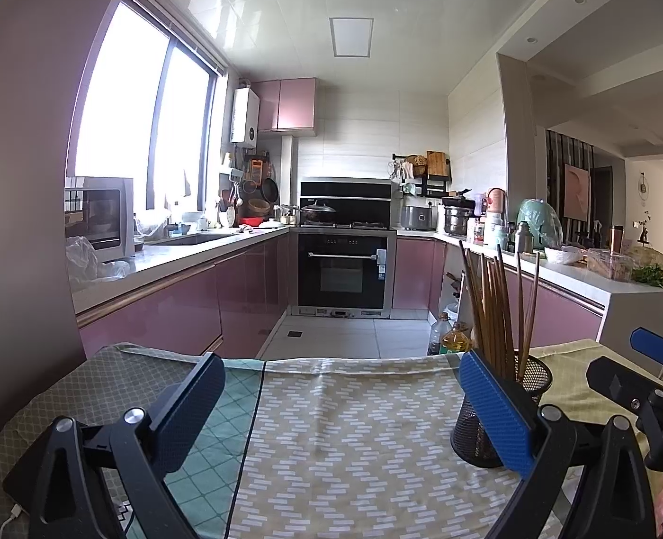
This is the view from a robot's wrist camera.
Do you think point [310, 284] or point [467, 502] is closer to the camera? Reply in plain English. -> Closer: point [467, 502]
Please compare point [440, 148] and point [576, 381] and say which is nearer to the camera. Reply in plain English. -> That would be point [576, 381].
Is point [435, 209] less than 13 feet from the camera? Reply YES or NO. -> YES
How much further from the camera does point [241, 201] appear to be than point [470, 481]? Use feet. No need to be exact. Reply in plain English. -> 7 feet more distance.
